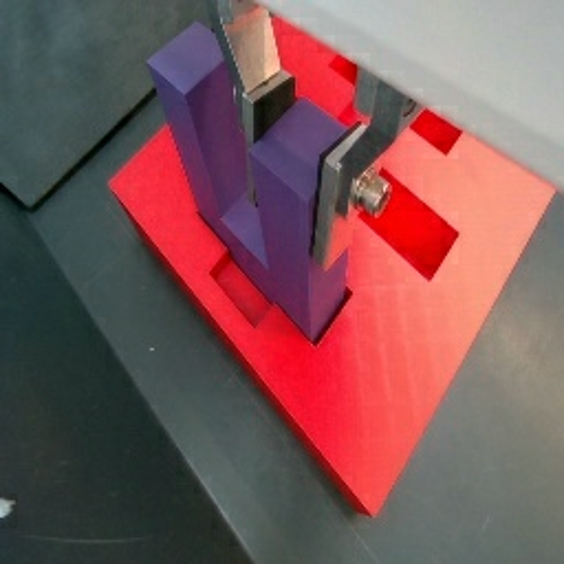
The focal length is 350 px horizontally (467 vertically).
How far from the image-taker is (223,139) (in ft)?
0.604

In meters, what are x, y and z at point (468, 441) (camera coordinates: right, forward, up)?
(0.125, 0.222, -0.077)

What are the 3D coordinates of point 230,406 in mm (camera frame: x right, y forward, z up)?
(-31, 239, -64)

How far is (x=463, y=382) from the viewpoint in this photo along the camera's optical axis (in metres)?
0.234

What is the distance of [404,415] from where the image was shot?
0.179 m

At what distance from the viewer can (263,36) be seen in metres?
0.128

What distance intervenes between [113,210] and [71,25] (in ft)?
0.417

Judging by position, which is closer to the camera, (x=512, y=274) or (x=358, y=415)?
(x=358, y=415)

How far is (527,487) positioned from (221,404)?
0.650 feet

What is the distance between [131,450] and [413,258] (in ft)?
0.700

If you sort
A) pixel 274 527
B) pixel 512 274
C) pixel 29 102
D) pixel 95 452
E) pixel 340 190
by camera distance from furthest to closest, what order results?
1. pixel 29 102
2. pixel 512 274
3. pixel 274 527
4. pixel 95 452
5. pixel 340 190

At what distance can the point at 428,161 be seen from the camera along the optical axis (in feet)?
0.757

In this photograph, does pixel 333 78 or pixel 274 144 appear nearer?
pixel 274 144

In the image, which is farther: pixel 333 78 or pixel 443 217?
pixel 333 78

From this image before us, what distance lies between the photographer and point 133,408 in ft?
0.747

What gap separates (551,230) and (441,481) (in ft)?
0.573

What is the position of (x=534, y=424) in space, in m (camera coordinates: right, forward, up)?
(0.169, 0.222, -0.068)

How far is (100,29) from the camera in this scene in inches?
12.23

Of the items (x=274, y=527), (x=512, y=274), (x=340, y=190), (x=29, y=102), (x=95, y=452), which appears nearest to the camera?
(x=340, y=190)

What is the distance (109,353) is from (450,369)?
226mm

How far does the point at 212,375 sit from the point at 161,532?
3.45 inches

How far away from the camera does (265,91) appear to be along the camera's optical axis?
13.2cm

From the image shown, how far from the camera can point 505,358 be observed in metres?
0.238
